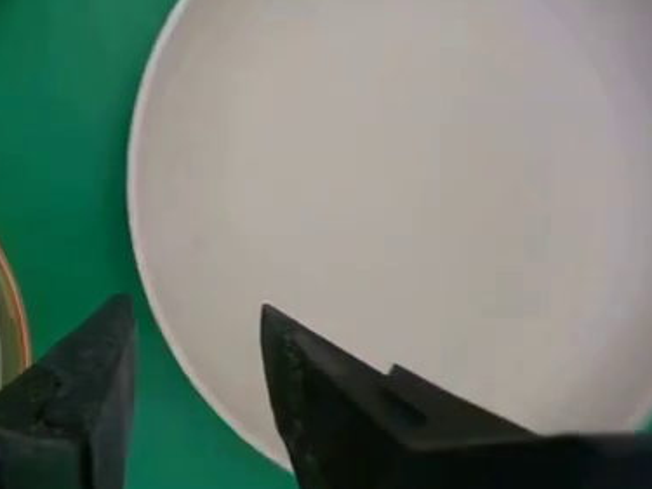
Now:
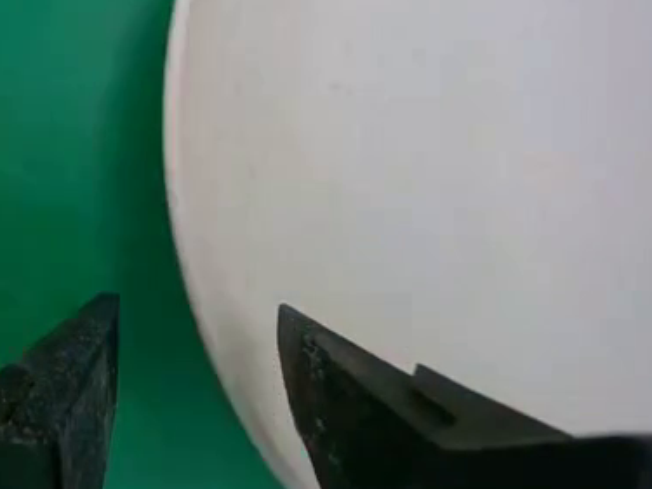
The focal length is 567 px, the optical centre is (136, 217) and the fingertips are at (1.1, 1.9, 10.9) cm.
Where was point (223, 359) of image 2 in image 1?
[195, 376]
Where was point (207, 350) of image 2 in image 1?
[182, 369]
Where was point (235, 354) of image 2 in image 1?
[204, 371]
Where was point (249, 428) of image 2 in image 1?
[237, 430]
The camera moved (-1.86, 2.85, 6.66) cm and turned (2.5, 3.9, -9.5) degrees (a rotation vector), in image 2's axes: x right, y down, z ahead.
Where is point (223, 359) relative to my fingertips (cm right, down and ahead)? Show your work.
In image 1: (195, 376)
Lens distortion: small
With the camera's turn undone = (195, 376) rotated by (-2.5, -3.9, 9.5) degrees = (128, 407)
Shift in x = 128 - 223 = -95 px
Pixels from centre = 128 - 136 = -8 px
Depth = (focal length * move right - pixels from centre * move ahead) / shift = (567 * (-1.86) - (-8) * 6.66) / (-95) = (-1054.62 - (-53.28)) / (-95) = -1001.34 / (-95) = 10.5 cm
Right of the camera = (x - centre x) * depth / focal length = (223 - 136) * 10.5 / 567 = 1.6 cm
Down from the camera = (y - centre y) * depth / focal length = (359 - 217) * 10.5 / 567 = 2.6 cm
From the fingertips = (right, down, depth) - fingertips = (1.6, 2.6, 10.5) - (1.1, 1.9, 10.9) = (0.5, 0.7, -0.4) cm
Between the fingers? yes
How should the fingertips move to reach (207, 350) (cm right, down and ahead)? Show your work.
In image 1: (182, 369)
Lens distortion: small
With the camera's turn undone = (182, 369) rotated by (-2.5, -3.9, 9.5) degrees = (116, 398)
Shift in x = 116 - 207 = -91 px
Pixels from centre = 116 - 136 = -20 px
Depth = (focal length * move right - pixels from centre * move ahead) / shift = (567 * (-1.86) - (-20) * 6.66) / (-91) = (-1054.62 - (-133.2)) / (-91) = -921.42 / (-91) = 10.1 cm
Right of the camera = (x - centre x) * depth / focal length = (207 - 136) * 10.1 / 567 = 1.3 cm
Down from the camera = (y - centre y) * depth / focal length = (350 - 217) * 10.1 / 567 = 2.4 cm
From the fingertips = (right, down, depth) - fingertips = (1.3, 2.4, 10.1) - (1.1, 1.9, 10.9) = (0.2, 0.5, -0.8) cm
Between the fingers? yes
